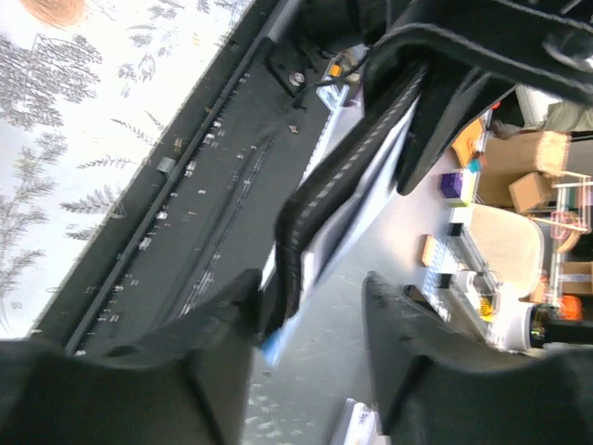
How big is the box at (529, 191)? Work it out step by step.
Real size ~ 34.1 cm
Edges: (512, 200), (550, 181)
Size in pixels = sqrt((550 - 512)**2 + (200 - 181)**2) = 42 px
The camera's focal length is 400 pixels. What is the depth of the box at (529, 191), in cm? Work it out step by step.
Depth = focal length * real size / size in pixels = 400 * 34.1 / 42 = 324.8 cm
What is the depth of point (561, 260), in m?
3.774
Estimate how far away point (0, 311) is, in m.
0.237
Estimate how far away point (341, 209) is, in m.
0.088
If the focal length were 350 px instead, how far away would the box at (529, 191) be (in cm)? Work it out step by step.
Depth = focal length * real size / size in pixels = 350 * 34.1 / 42 = 284.2 cm
